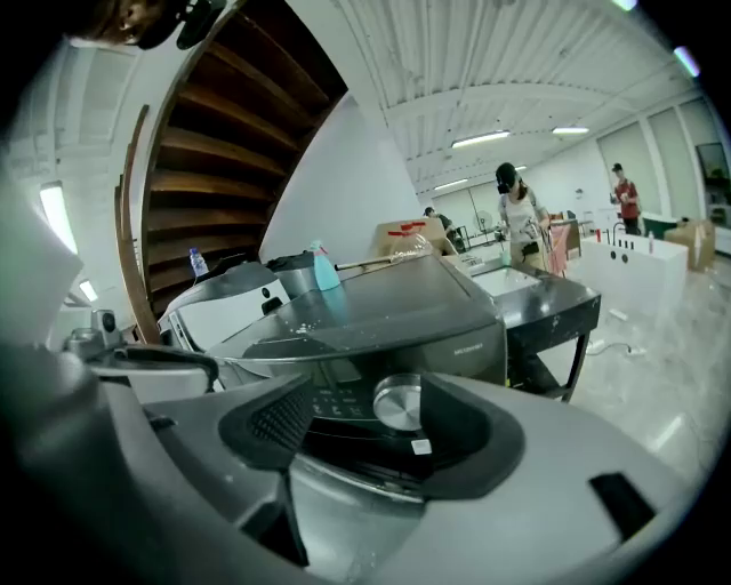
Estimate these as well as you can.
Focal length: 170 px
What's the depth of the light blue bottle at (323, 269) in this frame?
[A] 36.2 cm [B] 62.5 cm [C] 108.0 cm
B
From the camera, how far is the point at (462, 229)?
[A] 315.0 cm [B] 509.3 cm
B
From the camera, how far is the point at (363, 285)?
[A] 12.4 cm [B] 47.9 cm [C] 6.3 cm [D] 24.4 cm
B
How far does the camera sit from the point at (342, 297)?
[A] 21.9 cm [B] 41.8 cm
B
